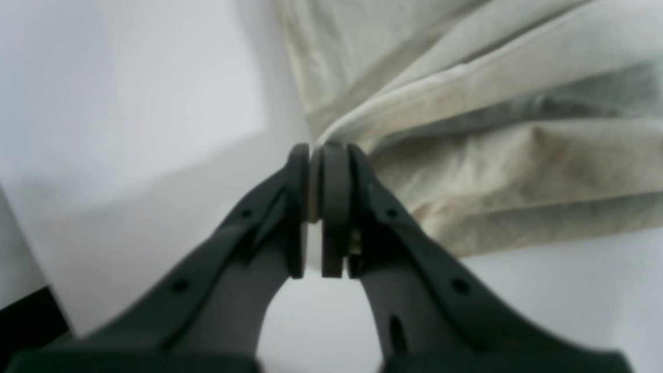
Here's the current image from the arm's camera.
If you measured from the camera, would the spot at (458, 196) or the spot at (197, 139) be closer? -> The spot at (458, 196)
Which one is more distant from the lens: the spot at (326, 365) or the spot at (417, 187)? -> The spot at (326, 365)
depth of the spot at (82, 113)
Measure in cm. Roughly is fine. Say it as you would aloud. -> Twenty-two centimetres
